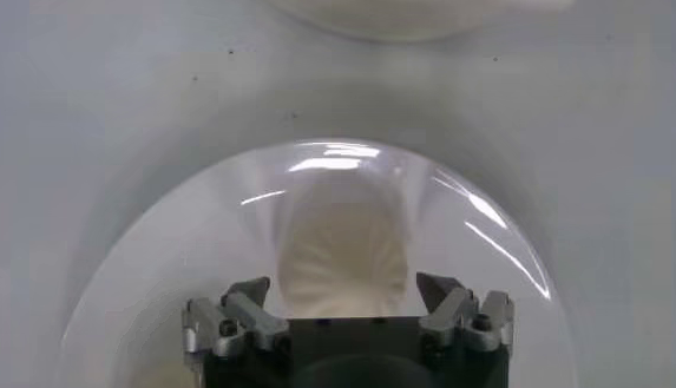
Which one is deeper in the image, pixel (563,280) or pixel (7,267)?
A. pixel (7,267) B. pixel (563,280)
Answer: B. pixel (563,280)
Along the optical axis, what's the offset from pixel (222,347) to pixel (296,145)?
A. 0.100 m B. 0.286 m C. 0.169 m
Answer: A. 0.100 m
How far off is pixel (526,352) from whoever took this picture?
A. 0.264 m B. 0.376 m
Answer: A. 0.264 m
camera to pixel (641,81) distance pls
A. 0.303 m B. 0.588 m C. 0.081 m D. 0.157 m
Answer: A. 0.303 m
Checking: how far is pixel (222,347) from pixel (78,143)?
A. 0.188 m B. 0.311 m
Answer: A. 0.188 m
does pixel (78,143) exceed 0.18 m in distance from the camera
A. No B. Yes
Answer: B. Yes
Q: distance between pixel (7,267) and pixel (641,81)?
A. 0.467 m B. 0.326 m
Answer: A. 0.467 m
